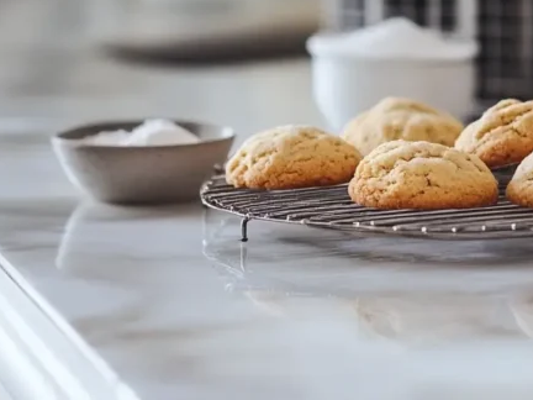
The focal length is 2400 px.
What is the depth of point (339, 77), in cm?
144.2
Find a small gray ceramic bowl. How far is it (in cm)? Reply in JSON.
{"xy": [142, 164], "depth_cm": 124.5}
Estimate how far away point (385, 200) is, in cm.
113.2
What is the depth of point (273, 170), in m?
1.177
